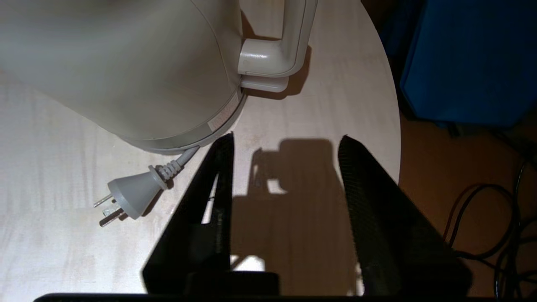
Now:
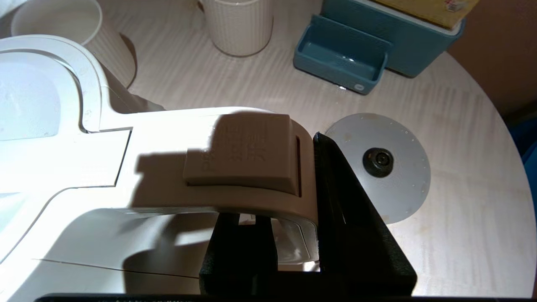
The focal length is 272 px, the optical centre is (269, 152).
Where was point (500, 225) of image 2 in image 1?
[351, 101]
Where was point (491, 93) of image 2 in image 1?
out of view
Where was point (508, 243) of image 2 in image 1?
[362, 120]
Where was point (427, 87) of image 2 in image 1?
out of view
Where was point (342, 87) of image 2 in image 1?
out of view
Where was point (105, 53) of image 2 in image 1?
out of view
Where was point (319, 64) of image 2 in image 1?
out of view
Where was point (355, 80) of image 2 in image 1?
out of view
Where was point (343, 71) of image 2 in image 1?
out of view
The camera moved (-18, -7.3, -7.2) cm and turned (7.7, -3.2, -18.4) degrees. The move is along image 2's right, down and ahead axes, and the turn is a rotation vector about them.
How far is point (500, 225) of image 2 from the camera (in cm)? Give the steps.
Same point in image 1: (351, 101)
Lens distortion: small
Without the rotation = (351, 101) rotated by (-7.7, 3.2, 18.4) degrees = (373, 168)
Disparity in x = 373 - 500 = -127 px
Pixels from centre = 373 - 269 = 104 px
Depth = (focal length * move right - pixels from centre * move ahead) / disparity = (272 * (-18) - 104 * (-7.2)) / (-127) = (-4896 - (-748.8)) / (-127) = -4147.2 / (-127) = 32.7 cm
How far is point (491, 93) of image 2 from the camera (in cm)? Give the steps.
Same point in image 1: out of view, so can't triangulate
Depth by eye ~ 59.1 cm
